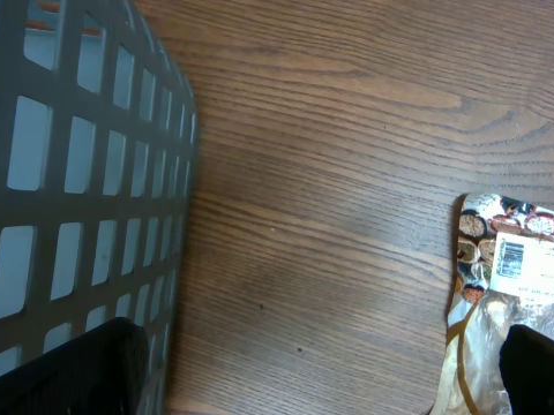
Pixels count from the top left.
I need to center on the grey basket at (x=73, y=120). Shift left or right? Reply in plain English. To line up with the grey basket, the gripper must shift left.
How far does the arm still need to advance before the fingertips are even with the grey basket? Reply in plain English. The fingertips would come level with the grey basket after a forward move of 2.1in.
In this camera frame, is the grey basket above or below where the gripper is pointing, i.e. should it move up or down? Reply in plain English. Aiming the end effector at the grey basket requires, in the camera image, a move up.
